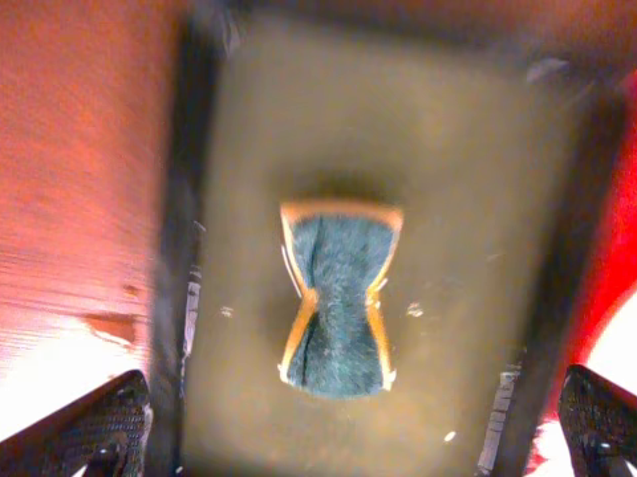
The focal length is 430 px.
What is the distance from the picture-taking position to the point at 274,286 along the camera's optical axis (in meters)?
0.222

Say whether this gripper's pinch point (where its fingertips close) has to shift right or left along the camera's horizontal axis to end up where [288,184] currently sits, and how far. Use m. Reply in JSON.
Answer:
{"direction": "left", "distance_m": 0.022}

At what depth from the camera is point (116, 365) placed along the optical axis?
0.247m

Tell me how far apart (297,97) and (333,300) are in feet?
0.309

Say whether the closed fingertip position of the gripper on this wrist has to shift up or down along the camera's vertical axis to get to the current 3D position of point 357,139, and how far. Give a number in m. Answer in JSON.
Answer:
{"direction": "up", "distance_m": 0.080}

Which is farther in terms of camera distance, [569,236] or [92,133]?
[92,133]

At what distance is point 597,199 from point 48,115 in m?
0.268

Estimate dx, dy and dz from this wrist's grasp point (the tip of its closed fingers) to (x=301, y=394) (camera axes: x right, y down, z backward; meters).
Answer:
(-0.017, 0.050, -0.139)

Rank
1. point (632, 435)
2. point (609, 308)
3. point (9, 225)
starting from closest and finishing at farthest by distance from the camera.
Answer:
point (632, 435)
point (609, 308)
point (9, 225)

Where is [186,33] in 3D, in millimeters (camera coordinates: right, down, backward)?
(-59, -92, -198)

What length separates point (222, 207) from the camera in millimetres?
215

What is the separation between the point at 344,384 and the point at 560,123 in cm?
15.8

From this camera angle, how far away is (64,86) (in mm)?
216

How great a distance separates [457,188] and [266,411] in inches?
6.16

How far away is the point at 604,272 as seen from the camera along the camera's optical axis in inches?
7.97

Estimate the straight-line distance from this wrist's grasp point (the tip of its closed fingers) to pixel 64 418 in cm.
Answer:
5.4

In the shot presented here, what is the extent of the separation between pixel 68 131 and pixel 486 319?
0.228 meters

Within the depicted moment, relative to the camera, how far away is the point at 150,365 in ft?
0.803

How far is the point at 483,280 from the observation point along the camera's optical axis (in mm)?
210

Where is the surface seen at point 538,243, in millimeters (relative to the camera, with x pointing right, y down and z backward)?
(108, 2, -203)

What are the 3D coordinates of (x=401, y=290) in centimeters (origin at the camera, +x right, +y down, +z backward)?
(4.2, 2.7, -21.5)

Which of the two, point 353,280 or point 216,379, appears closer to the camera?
point 353,280

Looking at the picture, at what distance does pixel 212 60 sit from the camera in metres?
0.198

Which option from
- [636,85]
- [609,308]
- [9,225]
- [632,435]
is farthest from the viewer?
[9,225]

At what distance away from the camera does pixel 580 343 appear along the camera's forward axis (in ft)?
0.693

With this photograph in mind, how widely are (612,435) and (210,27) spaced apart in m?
0.203
